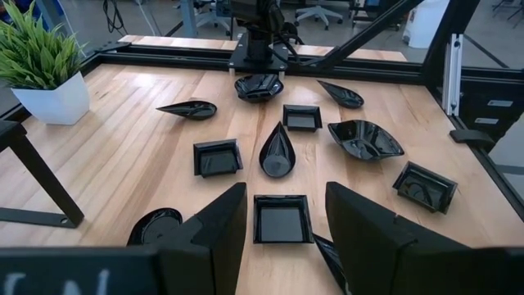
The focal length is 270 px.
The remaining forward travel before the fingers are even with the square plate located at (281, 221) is 15.3 cm.
